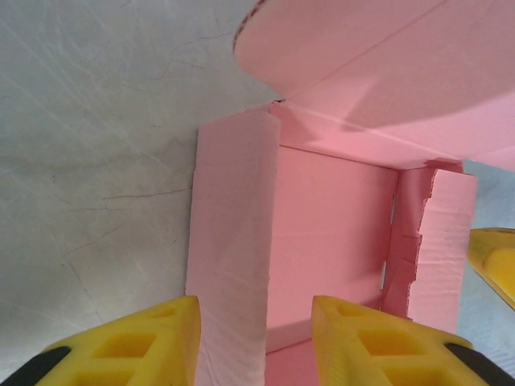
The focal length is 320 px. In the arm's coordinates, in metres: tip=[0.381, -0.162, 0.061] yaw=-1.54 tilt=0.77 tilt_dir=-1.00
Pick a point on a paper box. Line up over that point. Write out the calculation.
Paper box: pixel (333, 190)
Spot straight below the gripper: (255, 313)
Offset right in the picture ≈ 0.077 m
Offset up in the picture ≈ 0.030 m
Picture right, in the arm's axes = (cos(yaw), sin(yaw)) = (cos(-1.54), sin(-1.54)) = (0.031, -1.000)
Picture up, in the arm's axes = (-sin(yaw), cos(yaw)) = (1.000, 0.031)
Move = offset right × picture right + offset up × picture up = 0.077 × (0.031, -1.000) + 0.030 × (1.000, 0.031) = (0.032, -0.076) m
New position = tip + move = (0.381, -0.162) + (0.032, -0.076) = (0.413, -0.238) m
Length of the move = √(0.032² + (-0.076)²) = 0.082 m
Already lined up (within 0.02 m)? 0.082 ≥ 0.02, so no
